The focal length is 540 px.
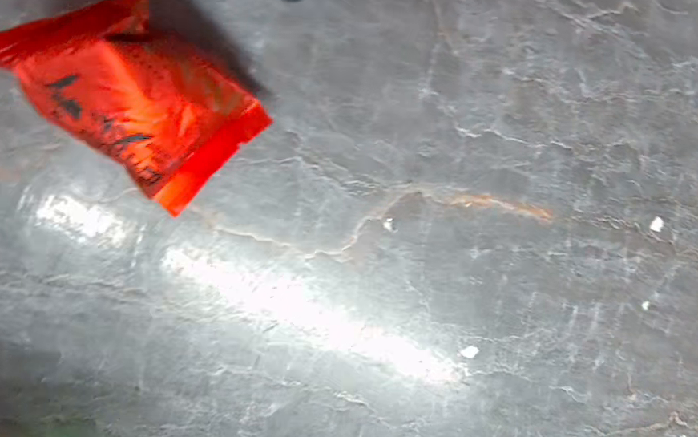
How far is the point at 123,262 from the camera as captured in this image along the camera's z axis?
0.770ft

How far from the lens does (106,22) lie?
0.161 meters

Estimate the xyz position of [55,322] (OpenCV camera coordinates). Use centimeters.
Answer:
(-12.3, 4.0, 23.8)

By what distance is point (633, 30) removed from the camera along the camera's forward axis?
0.240m

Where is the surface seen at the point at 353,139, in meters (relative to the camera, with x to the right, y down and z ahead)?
(0.002, -0.033, 0.234)

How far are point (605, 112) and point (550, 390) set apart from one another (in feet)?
0.469

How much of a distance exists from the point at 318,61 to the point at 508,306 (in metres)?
0.149

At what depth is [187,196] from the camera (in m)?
0.214

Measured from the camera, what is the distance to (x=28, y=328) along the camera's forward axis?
0.237 m

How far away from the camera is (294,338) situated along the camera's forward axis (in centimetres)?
25.9

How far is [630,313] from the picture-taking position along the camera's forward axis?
289 millimetres

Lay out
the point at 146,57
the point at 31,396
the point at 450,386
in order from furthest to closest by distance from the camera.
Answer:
the point at 450,386 → the point at 31,396 → the point at 146,57

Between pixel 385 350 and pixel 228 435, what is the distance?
8.4 cm

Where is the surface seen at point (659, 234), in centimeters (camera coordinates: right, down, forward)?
(16.3, 0.7, 27.7)

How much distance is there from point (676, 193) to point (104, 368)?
0.287m

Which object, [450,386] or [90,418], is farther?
[450,386]

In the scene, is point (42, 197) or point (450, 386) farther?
point (450, 386)

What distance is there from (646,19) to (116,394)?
0.290 meters

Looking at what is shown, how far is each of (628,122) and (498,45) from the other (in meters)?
0.078

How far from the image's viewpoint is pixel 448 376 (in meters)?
0.281

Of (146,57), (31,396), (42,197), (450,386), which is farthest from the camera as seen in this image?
(450,386)

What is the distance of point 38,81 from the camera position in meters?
0.166
